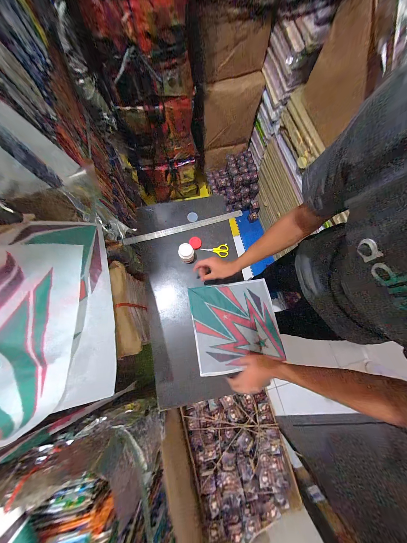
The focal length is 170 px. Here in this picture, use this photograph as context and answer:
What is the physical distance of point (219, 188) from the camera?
1.50m

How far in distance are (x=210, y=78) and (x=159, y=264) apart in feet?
3.24

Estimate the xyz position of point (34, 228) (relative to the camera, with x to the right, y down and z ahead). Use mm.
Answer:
(-381, -97, 392)

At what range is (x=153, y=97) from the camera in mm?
900

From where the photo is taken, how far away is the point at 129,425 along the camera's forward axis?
496 millimetres

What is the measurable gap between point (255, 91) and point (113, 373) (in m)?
1.65

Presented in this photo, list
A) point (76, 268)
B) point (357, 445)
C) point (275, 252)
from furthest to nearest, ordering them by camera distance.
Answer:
point (357, 445), point (275, 252), point (76, 268)

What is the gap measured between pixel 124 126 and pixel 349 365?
219.0 centimetres

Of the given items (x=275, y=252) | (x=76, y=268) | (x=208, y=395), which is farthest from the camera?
(x=208, y=395)

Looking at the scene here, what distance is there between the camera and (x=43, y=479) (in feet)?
1.05

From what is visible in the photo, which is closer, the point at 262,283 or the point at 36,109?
the point at 36,109

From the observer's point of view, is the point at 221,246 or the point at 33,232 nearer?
the point at 33,232

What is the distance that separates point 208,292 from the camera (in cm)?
67.7

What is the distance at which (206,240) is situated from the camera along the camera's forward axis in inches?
29.48

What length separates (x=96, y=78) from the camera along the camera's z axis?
77.2 cm

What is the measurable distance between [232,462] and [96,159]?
4.762 feet

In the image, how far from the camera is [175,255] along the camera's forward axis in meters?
0.72

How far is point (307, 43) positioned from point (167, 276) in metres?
1.20

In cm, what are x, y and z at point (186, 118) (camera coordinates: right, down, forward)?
(-10.3, -90.2, 102.5)

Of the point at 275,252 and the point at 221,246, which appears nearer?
the point at 275,252

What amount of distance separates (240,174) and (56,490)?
165.6 centimetres

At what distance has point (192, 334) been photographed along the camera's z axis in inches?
26.29

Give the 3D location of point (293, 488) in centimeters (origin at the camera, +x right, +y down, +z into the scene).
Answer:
(42.8, 103.3, 82.5)
